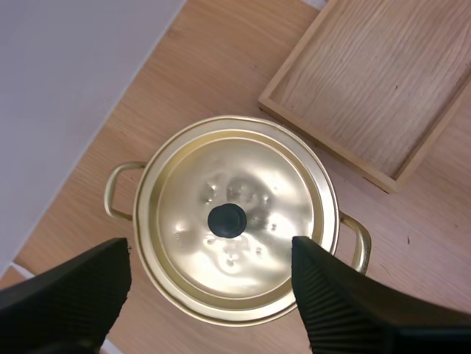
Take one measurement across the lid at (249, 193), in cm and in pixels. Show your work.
Real size ≈ 16.9 cm
Opposite edges: (174, 303), (292, 133)
Size in pixels = √((292 − 174)² + (303 − 133)²) = 207 px
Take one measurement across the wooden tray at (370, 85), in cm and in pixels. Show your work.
Real size ≈ 15.8 cm
Opposite edges: (314, 20), (454, 114)
Size in pixels = √((454 − 314)² + (114 − 20)²) = 169 px
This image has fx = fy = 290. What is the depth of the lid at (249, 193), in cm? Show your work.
Depth = focal length × real size / size in pixels = 290 × 16.9 / 207 = 23.7 cm
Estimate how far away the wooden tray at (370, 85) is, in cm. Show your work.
Depth = focal length × real size / size in pixels = 290 × 15.8 / 169 = 27.1 cm
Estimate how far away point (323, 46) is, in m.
0.295
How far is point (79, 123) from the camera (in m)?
0.339
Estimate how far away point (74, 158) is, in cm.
34.1
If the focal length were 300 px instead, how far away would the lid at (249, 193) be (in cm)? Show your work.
Depth = focal length × real size / size in pixels = 300 × 16.9 / 207 = 24.5 cm
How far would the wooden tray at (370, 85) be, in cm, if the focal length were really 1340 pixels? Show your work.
Depth = focal length × real size / size in pixels = 1340 × 15.8 / 169 = 125.3 cm
